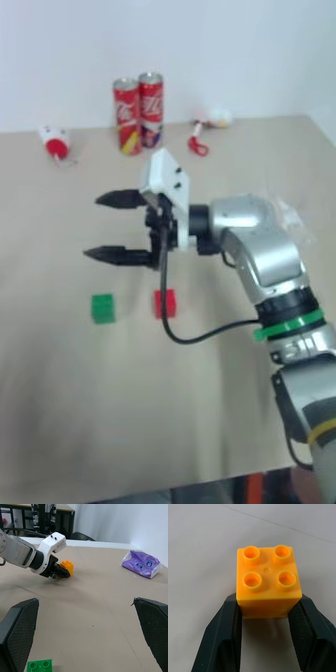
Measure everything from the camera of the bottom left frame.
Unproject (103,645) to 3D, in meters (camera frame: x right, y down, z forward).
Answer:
(0.034, 0.102, 0.249)

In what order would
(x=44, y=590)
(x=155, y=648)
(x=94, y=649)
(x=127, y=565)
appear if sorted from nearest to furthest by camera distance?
1. (x=155, y=648)
2. (x=94, y=649)
3. (x=44, y=590)
4. (x=127, y=565)

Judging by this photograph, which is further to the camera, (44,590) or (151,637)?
(44,590)

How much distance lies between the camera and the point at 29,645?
7.9 cm

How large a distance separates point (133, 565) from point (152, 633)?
0.479 m

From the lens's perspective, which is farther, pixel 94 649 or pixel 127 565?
pixel 127 565

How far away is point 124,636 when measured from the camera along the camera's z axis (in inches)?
10.75

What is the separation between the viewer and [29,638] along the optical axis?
80mm

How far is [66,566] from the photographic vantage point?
0.402m

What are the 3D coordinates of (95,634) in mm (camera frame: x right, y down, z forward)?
(21, 88, 265)

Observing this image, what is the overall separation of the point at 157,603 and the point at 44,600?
10.73 inches

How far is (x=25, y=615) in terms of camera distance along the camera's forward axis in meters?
0.074

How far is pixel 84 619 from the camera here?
29.2cm

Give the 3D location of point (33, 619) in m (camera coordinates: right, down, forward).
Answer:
(-0.033, 0.021, 0.087)

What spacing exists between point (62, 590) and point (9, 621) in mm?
297

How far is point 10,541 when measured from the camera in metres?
0.259

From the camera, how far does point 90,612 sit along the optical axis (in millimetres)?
314

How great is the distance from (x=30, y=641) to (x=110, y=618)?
0.251m

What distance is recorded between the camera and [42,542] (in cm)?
34.9

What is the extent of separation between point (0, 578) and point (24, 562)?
0.371ft

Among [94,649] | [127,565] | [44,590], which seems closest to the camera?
[94,649]

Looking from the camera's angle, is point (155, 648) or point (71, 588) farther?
point (71, 588)

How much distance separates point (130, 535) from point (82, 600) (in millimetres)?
702
